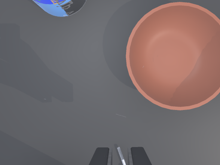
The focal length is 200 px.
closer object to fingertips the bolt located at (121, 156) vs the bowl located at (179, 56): The bolt.
